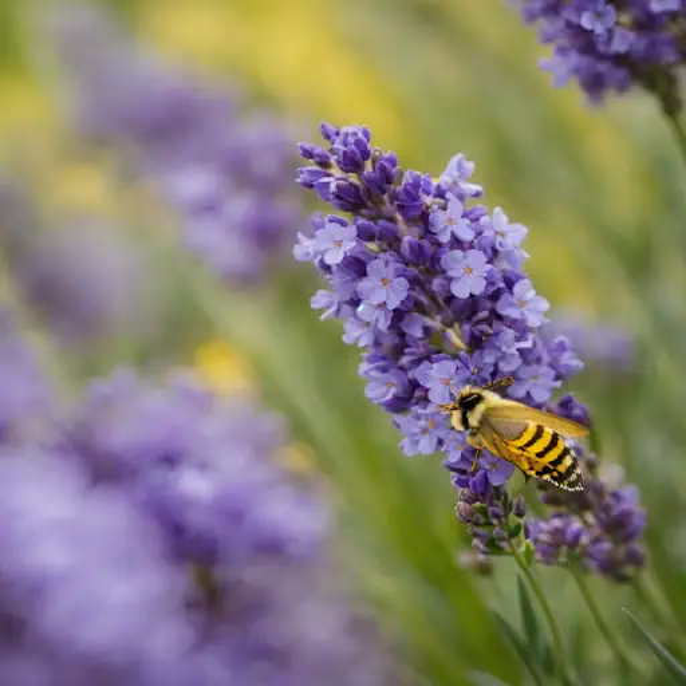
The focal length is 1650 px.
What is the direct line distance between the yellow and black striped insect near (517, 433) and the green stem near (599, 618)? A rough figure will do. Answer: 1 inch
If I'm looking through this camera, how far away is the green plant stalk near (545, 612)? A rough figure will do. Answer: 6 inches
